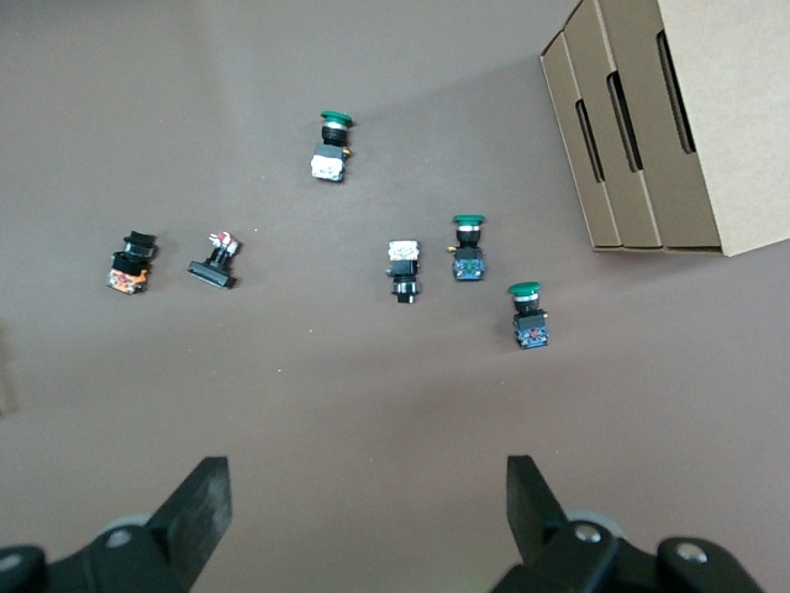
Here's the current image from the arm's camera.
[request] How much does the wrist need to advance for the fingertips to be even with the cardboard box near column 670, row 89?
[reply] Roughly 208 mm
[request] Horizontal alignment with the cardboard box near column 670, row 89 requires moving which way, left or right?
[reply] Right
